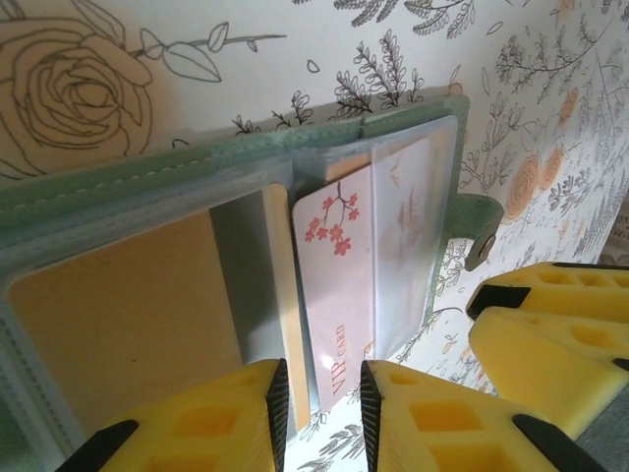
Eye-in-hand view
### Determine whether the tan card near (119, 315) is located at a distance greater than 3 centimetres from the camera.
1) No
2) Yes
2) Yes

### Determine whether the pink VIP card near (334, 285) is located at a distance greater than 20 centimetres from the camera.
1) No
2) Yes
1) No

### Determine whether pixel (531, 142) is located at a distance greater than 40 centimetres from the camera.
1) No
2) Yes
1) No

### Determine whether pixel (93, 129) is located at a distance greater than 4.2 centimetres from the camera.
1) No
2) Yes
2) Yes

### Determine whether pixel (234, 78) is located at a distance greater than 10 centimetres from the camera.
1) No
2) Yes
1) No

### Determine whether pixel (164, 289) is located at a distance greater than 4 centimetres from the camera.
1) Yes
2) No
1) Yes

